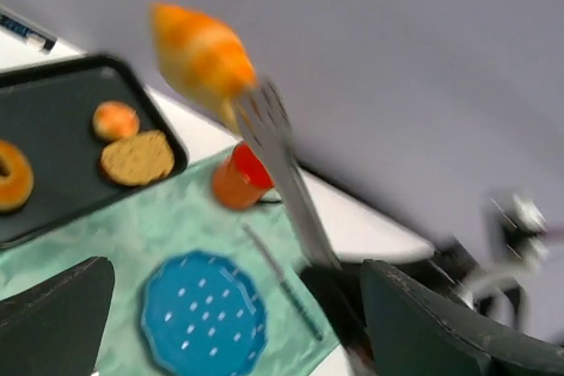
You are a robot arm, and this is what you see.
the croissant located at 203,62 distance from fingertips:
11.0 inches
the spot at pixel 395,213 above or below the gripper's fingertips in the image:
above
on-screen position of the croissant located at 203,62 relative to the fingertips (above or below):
above
